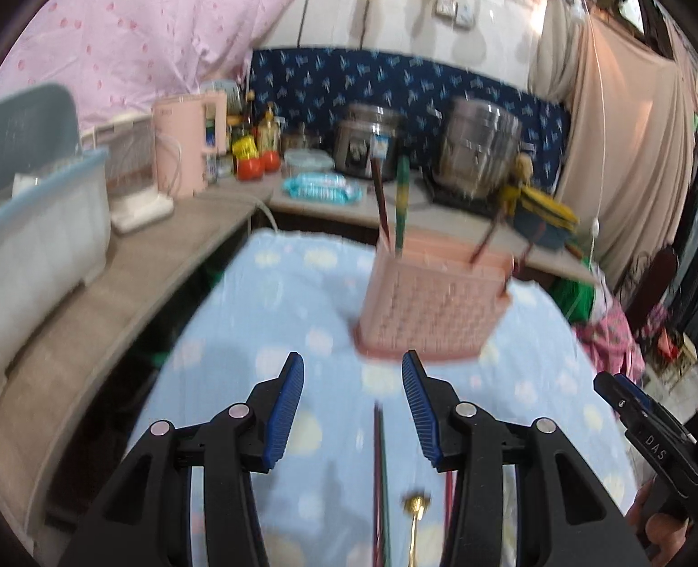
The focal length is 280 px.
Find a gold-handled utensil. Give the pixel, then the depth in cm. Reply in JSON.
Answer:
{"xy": [416, 506], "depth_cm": 18.8}

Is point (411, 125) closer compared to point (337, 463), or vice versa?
point (337, 463)

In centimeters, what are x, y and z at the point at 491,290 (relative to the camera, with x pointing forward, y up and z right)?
(28.1, -0.8, 15.8)

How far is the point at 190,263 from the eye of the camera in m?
0.364

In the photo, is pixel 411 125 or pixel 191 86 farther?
pixel 411 125

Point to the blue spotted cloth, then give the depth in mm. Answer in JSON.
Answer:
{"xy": [279, 308], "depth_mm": 375}

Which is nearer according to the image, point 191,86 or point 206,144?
point 206,144

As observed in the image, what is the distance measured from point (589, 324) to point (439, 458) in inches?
45.74

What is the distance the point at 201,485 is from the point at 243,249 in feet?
1.333

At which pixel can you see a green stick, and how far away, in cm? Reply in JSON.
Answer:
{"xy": [402, 204], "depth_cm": 21.0}

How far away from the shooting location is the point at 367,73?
0.894 meters

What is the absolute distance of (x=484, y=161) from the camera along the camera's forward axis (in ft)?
2.369

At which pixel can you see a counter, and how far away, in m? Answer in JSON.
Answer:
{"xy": [125, 263], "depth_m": 0.330}

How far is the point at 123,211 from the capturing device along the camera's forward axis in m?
0.394

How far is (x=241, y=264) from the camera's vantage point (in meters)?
0.443

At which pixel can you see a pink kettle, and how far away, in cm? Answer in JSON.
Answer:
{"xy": [184, 141], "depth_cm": 48.0}

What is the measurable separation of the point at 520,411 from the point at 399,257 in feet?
0.880

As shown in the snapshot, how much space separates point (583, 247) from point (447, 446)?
5.108 ft

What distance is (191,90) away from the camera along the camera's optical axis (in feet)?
2.248

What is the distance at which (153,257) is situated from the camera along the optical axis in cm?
35.4

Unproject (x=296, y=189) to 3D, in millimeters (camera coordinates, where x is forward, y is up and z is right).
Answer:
(677, 243, -135)

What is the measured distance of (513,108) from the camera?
868 millimetres

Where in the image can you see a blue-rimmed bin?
(39, 227)
